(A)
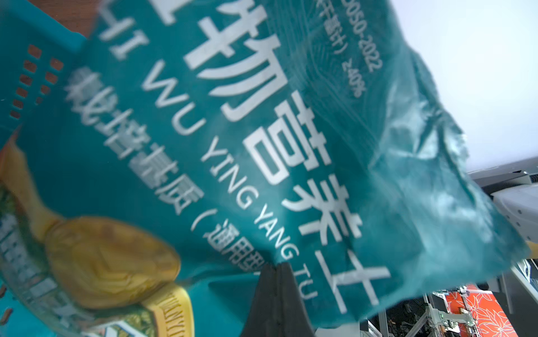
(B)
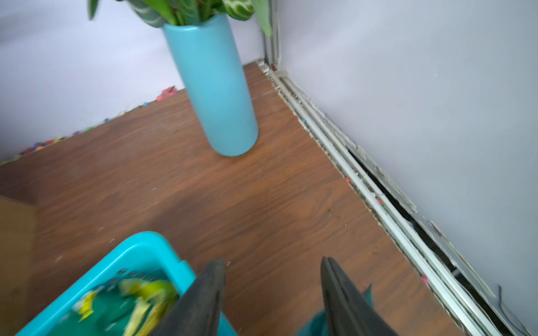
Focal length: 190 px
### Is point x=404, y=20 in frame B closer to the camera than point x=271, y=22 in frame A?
nope

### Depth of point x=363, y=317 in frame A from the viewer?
9.0cm

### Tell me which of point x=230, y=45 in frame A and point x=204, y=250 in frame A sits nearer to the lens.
point x=230, y=45 in frame A

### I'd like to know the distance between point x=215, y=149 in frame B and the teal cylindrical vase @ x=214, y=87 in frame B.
13.3cm

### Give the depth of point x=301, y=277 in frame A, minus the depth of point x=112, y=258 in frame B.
-10.1cm

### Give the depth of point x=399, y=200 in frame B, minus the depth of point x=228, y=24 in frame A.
26.9cm

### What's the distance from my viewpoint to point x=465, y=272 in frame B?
26.9cm

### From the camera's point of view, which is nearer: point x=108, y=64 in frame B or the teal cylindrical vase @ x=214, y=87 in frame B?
the teal cylindrical vase @ x=214, y=87 in frame B

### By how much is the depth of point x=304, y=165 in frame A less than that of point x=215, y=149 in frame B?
27.6cm

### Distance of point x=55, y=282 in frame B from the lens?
28.1cm

